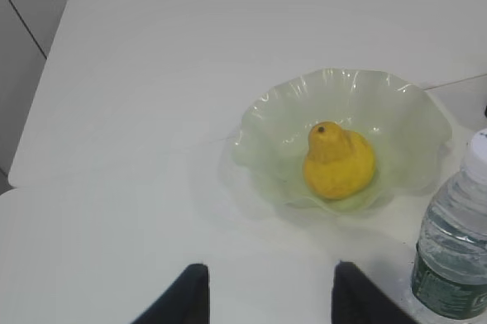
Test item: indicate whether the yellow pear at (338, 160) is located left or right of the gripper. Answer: right
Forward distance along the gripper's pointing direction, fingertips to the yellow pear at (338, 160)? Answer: approximately 27.3 centimetres
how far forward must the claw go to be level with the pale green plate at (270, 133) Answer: approximately 37.1 centimetres
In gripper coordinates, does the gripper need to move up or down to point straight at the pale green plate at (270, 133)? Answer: down
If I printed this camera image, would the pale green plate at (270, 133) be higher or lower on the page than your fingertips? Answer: higher
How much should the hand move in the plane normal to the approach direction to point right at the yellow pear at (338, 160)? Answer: 6.9 centimetres right, 4.6 centimetres down
